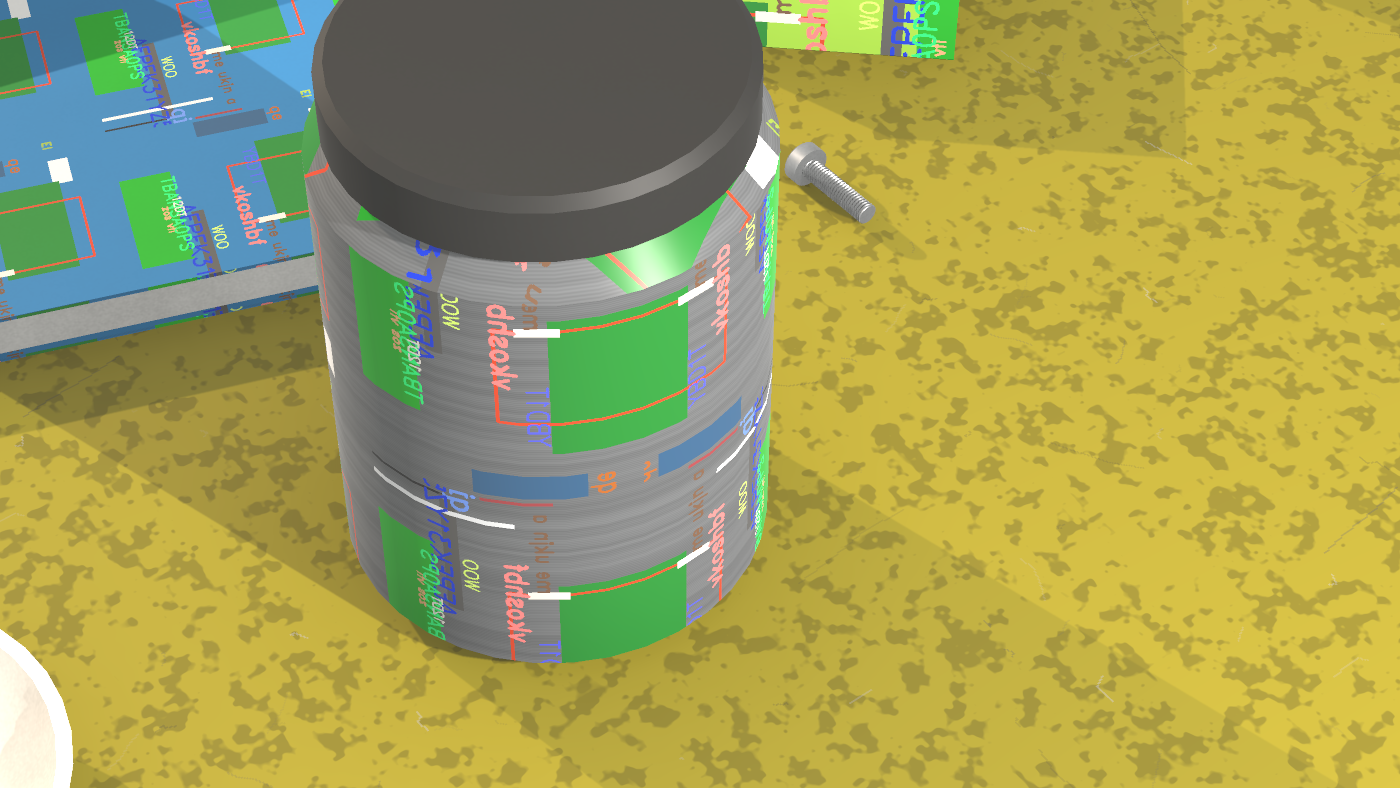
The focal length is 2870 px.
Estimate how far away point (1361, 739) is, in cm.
54.5
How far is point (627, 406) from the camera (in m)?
0.50
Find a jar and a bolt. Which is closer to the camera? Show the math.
Jar: at (547, 310), depth ≈ 47.9 cm
Bolt: at (816, 173), depth ≈ 64.2 cm
Depths: 47.9 < 64.2
Closer: jar
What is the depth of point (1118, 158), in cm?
65.6
